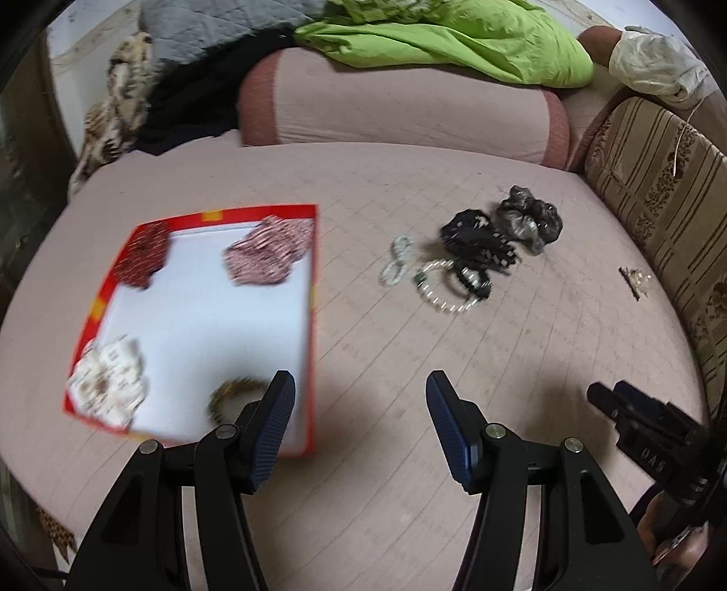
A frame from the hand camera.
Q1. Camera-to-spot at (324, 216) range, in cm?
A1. 33.7

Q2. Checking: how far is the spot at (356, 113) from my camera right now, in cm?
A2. 46.5

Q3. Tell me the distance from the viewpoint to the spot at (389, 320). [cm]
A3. 25.5

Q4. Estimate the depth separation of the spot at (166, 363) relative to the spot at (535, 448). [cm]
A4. 14.1

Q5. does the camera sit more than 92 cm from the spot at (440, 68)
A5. No

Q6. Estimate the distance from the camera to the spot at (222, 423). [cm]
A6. 17.9

